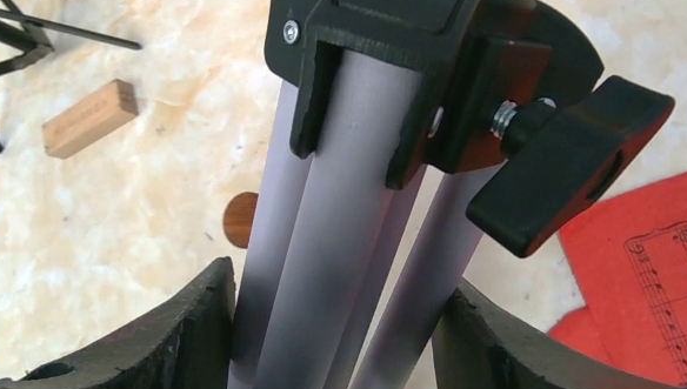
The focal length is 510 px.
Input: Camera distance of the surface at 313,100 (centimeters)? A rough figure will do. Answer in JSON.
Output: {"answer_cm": 8}
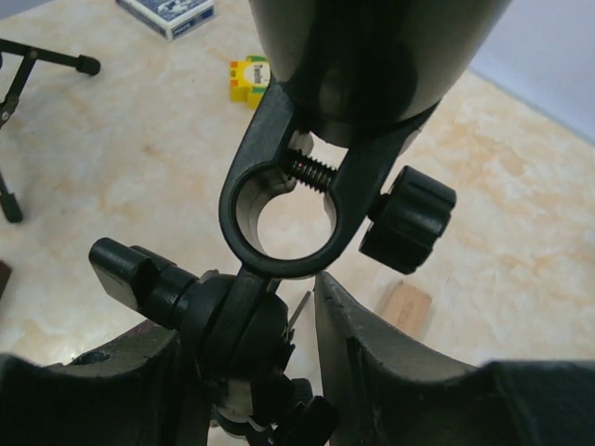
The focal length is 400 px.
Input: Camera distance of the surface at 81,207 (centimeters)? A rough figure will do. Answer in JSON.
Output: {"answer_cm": 30}
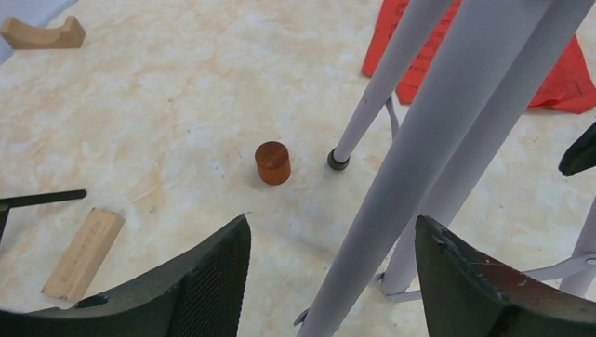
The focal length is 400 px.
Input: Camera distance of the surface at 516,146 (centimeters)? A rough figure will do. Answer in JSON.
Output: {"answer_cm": 37}
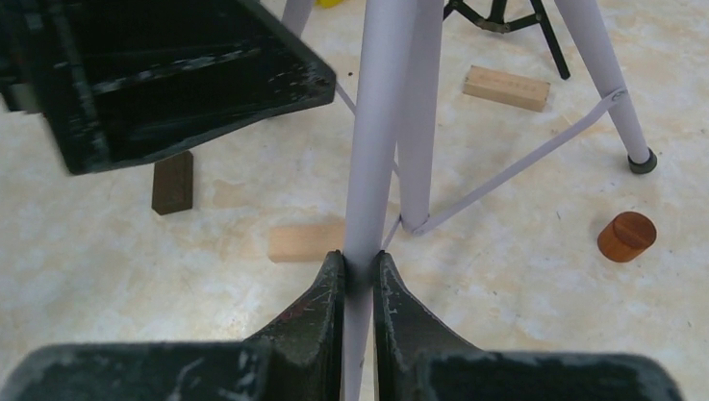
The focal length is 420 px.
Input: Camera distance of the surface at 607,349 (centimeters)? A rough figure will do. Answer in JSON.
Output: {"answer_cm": 27}
